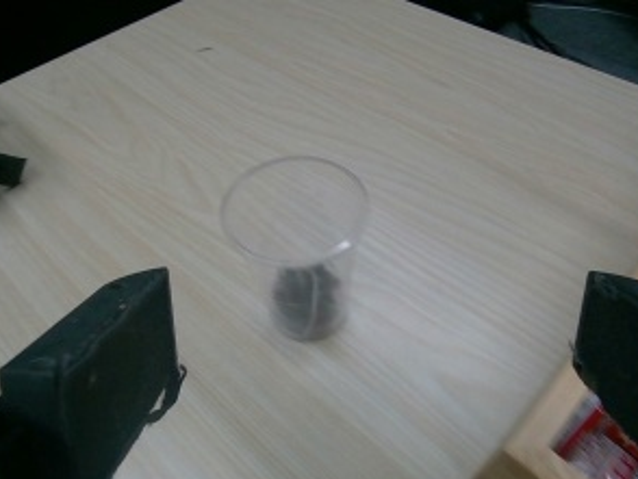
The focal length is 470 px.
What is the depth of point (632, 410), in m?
0.078
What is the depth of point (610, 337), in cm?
8.1
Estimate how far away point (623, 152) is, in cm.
37.9
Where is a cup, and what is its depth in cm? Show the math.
Pixel: (296, 206)
Opposite edges: (271, 318), (305, 157)
Size in the image = sqrt((305 - 271)^2 + (318 - 157)^2) = 165 px
True size ≈ 8.9 cm
Depth = focal length * true size / size in the image = 470 * 8.9 / 165 = 25.4 cm
